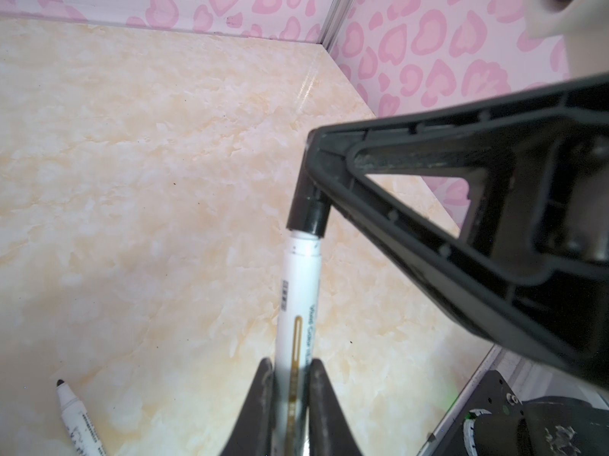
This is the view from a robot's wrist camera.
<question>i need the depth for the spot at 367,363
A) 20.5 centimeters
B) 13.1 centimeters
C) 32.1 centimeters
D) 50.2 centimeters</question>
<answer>C</answer>
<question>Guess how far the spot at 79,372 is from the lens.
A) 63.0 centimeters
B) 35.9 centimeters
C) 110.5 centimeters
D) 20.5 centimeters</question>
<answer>D</answer>
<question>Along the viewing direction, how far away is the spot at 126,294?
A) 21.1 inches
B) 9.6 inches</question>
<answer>B</answer>
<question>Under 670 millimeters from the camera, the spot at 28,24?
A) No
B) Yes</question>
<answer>B</answer>
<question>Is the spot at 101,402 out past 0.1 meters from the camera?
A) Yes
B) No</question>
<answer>A</answer>
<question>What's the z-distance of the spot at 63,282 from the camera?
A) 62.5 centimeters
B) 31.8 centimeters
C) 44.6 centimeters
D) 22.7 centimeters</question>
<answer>D</answer>
